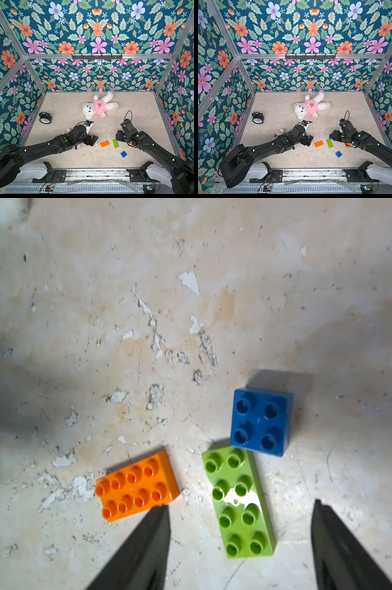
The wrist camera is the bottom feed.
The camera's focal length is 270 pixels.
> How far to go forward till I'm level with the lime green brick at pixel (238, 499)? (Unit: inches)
2.0 in in the pointing direction.
